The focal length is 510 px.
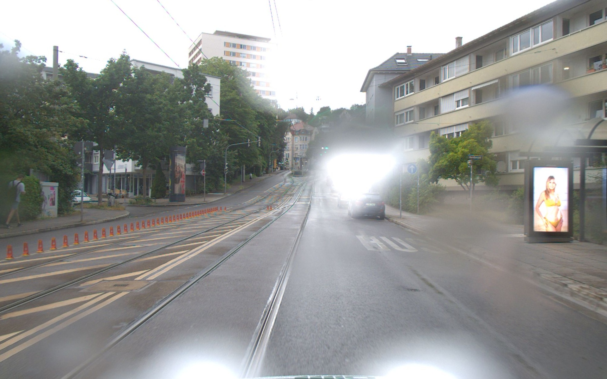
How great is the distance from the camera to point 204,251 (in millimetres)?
11937

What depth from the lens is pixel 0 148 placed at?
24.6 metres

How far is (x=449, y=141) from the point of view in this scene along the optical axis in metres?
39.1

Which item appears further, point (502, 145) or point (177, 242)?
point (502, 145)

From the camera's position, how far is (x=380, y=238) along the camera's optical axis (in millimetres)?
15757

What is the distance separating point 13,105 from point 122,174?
39.1 meters

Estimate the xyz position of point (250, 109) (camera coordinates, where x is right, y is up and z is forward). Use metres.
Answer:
(-8.66, 11.05, 76.53)

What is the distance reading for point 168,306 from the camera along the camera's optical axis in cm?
664

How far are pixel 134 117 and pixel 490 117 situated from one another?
28353 millimetres

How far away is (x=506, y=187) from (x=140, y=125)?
27923 mm

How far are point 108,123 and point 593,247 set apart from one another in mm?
33724

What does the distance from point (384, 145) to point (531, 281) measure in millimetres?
49954

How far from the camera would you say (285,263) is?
406 inches

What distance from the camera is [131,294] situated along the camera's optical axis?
286 inches

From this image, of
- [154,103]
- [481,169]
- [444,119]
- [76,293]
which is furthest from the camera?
[444,119]

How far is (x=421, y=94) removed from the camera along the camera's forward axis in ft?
166

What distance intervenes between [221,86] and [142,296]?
69.9 m

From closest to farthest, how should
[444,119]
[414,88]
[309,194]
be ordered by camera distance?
1. [444,119]
2. [414,88]
3. [309,194]

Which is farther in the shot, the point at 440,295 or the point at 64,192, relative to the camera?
the point at 64,192

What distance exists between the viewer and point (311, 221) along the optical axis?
23031mm

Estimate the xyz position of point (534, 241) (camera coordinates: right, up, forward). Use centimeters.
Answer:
(608, -141, 1374)

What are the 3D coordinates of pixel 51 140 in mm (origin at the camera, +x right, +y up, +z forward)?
(-13393, 2297, 26551)

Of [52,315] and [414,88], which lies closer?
[52,315]
